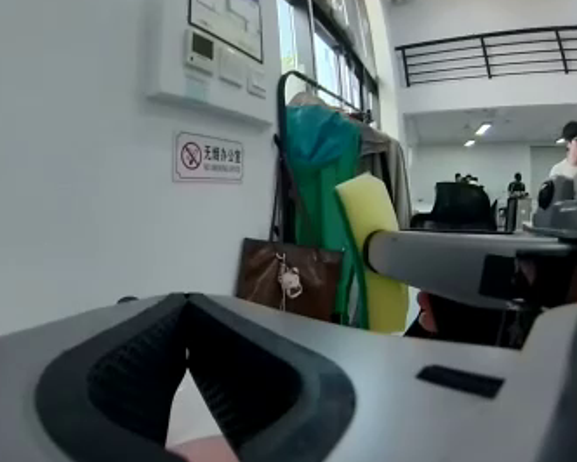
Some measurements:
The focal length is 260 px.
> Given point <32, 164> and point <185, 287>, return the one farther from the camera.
Point <185, 287>
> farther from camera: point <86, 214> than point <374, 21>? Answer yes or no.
No
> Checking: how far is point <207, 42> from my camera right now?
47.0cm
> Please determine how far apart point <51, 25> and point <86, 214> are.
34.3cm
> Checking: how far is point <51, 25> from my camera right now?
21.3cm
